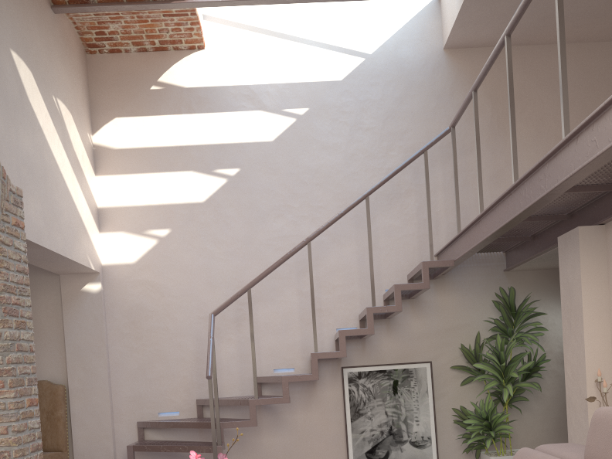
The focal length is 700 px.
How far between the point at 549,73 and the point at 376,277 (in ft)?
8.79

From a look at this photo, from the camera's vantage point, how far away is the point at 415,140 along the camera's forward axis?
24.0 feet

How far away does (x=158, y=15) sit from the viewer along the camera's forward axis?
7.04 m

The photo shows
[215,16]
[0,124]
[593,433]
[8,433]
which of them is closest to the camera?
[593,433]

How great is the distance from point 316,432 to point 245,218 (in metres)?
2.24

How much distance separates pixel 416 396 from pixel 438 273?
1.21 m

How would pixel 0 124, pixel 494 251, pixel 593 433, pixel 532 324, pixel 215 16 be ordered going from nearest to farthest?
pixel 593 433
pixel 0 124
pixel 532 324
pixel 494 251
pixel 215 16

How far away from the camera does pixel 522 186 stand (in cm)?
434

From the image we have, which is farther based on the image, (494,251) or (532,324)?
(494,251)

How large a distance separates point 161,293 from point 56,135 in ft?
5.60

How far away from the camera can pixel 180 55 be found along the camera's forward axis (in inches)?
294

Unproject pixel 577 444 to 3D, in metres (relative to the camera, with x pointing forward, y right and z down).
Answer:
(3.39, 1.39, 1.08)

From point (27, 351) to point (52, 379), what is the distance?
2122 millimetres

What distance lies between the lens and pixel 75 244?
633 cm

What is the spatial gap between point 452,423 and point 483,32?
3.77 metres

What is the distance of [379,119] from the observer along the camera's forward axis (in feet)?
24.1

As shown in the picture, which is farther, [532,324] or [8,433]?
[532,324]

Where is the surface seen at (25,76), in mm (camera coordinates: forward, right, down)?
(5685, -2074, -1083)

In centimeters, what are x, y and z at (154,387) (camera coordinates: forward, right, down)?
(684, -150, 155)

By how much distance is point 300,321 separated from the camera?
6.97 meters

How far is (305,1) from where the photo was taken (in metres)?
6.63

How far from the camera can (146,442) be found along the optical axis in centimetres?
645

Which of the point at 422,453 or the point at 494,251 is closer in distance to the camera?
the point at 422,453
